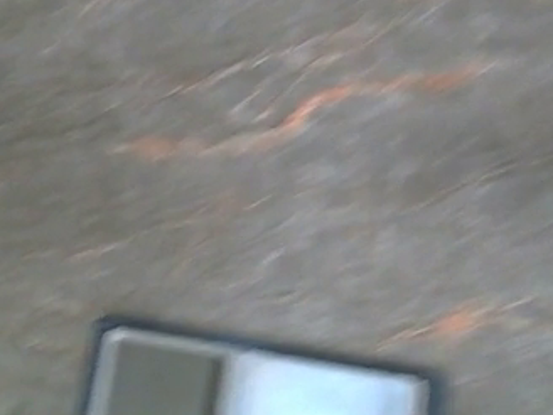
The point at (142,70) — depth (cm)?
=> Roughly 33.4 centimeters from the viewpoint.
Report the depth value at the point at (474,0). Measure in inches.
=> It's 10.8 inches away.
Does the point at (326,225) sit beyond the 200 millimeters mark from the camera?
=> Yep.
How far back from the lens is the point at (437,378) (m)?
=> Its depth is about 0.242 meters.
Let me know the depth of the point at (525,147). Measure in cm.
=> Roughly 25.1 centimeters.
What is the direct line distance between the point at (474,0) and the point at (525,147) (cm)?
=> It's about 6.9 centimeters.
